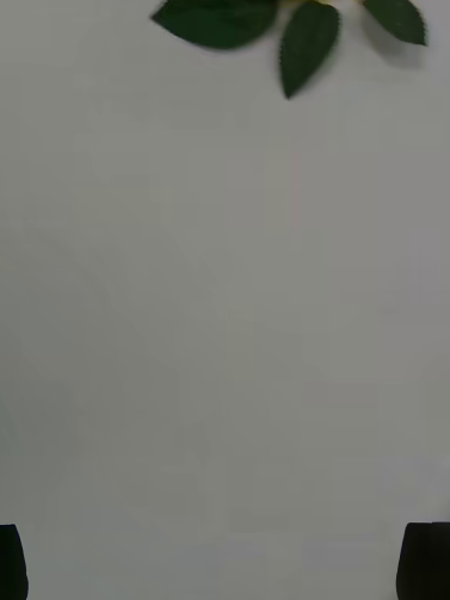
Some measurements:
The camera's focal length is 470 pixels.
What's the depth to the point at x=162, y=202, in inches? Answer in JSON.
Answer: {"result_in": 10.9}
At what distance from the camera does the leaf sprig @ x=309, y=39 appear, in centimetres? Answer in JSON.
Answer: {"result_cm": 27.8}
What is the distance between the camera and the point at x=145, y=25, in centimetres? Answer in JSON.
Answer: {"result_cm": 28.3}
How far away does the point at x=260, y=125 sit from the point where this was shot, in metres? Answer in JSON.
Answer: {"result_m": 0.282}
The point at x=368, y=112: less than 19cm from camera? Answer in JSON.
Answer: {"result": false}
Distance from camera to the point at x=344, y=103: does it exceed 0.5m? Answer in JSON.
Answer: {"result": false}
